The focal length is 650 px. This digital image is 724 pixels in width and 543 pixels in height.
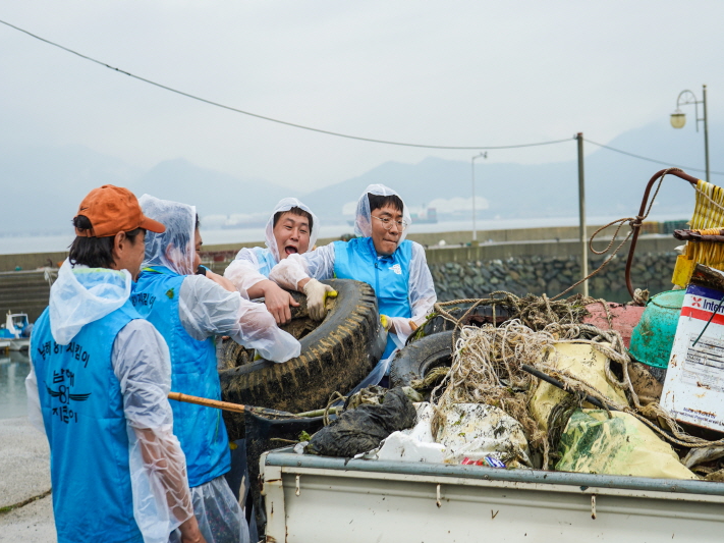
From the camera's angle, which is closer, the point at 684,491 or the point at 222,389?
the point at 684,491

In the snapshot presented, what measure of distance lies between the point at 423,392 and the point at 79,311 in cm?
150

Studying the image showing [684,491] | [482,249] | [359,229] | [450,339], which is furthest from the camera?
[482,249]

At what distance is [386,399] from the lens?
8.23 feet

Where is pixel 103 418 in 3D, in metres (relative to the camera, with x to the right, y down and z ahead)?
(-0.83, 0.47, 2.09)

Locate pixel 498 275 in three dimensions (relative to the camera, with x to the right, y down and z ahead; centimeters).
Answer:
(573, 17, 2698)

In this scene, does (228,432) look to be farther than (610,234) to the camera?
No

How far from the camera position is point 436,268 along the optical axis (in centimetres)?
2532

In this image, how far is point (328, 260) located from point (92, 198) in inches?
76.0

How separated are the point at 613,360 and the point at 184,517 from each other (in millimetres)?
1780

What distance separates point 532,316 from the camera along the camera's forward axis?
10.7ft

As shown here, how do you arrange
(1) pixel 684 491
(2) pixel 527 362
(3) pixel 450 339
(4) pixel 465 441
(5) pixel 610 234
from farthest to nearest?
(5) pixel 610 234 > (3) pixel 450 339 > (2) pixel 527 362 > (4) pixel 465 441 > (1) pixel 684 491

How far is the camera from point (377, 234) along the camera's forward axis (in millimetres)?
3964

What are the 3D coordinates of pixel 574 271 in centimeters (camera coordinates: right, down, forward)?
(921, 0, 2772)

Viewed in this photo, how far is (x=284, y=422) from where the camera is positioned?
2589 mm

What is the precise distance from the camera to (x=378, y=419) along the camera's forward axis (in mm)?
2386

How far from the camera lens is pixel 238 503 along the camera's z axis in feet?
9.37

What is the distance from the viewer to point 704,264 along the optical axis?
244cm

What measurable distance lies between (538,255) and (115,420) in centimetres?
2762

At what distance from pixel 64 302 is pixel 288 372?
1.14m

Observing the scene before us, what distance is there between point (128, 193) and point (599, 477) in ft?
5.87

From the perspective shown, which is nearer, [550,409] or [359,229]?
[550,409]

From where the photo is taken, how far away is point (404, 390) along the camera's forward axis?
2.77 m
